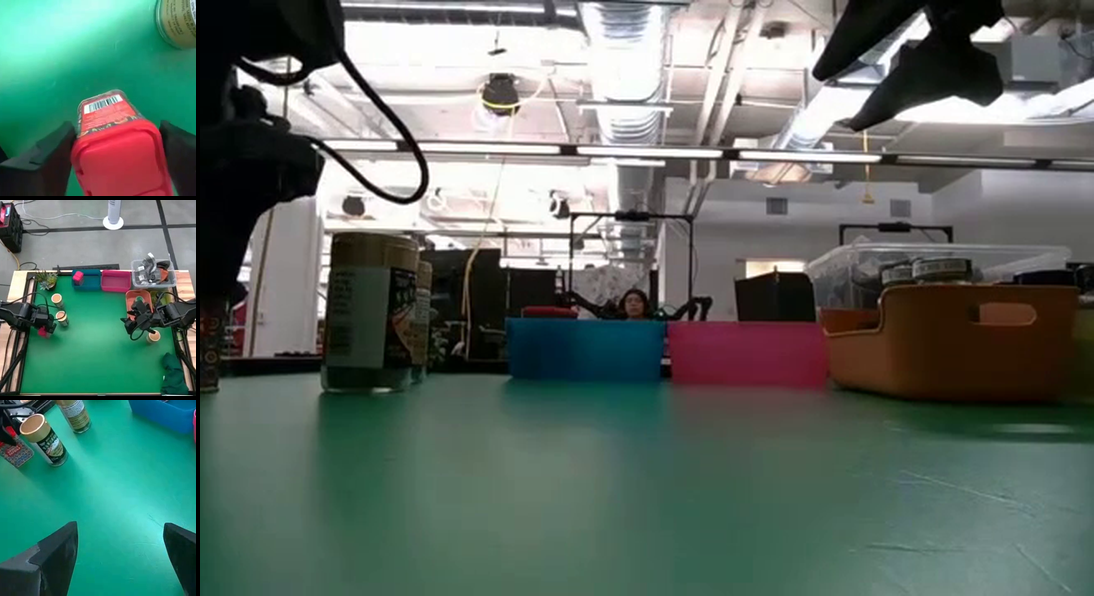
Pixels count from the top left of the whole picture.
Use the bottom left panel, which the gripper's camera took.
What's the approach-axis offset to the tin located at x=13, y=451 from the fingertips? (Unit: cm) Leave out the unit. 37.4
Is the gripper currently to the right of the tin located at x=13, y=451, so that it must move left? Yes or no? Yes
